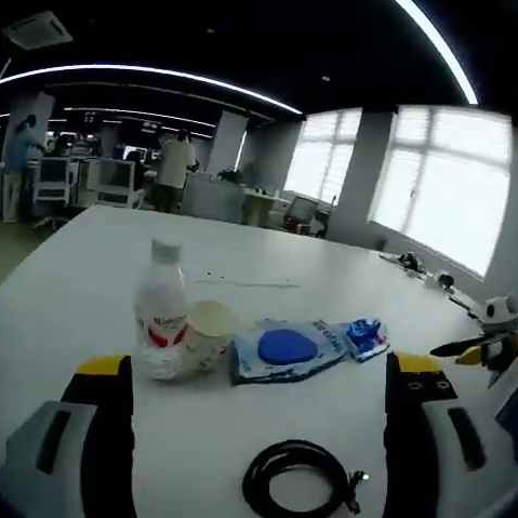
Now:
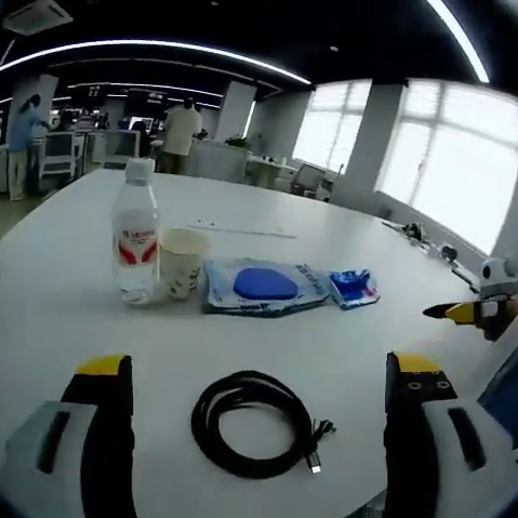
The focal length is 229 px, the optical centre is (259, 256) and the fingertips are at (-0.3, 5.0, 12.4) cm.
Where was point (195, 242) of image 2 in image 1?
[222, 318]
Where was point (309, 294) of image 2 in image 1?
[329, 352]
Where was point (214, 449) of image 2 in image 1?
[264, 507]
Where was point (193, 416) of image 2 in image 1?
[244, 481]
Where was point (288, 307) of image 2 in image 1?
[312, 369]
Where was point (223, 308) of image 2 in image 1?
[252, 378]
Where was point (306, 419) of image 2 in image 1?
[342, 472]
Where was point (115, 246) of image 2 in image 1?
[142, 326]
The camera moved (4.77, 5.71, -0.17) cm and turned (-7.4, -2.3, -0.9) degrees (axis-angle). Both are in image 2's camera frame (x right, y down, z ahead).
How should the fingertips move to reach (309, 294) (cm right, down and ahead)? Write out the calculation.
Same point in image 1: (329, 352)
Lens distortion: too large to triangulate
Estimated depth ≈ 37.6 cm
Right of the camera ≈ 8.5 cm
Down from the camera ≈ 6.4 cm
From the fingertips = (right, down, depth) - fingertips = (8.5, 6.4, 37.6) - (-0.3, 5.0, 12.4) = (8.8, 1.4, 25.2) cm
Between the fingers? no
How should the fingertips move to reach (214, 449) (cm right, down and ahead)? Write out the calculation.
Same point in image 1: (264, 507)
Lens distortion: too large to triangulate
Estimated depth ≈ 13.4 cm
Right of the camera ≈ -3.6 cm
Down from the camera ≈ 15.7 cm
From the fingertips = (right, down, depth) - fingertips = (-3.6, 15.7, 13.4) - (-0.3, 5.0, 12.4) = (-3.3, 10.7, 1.0) cm
Between the fingers? no
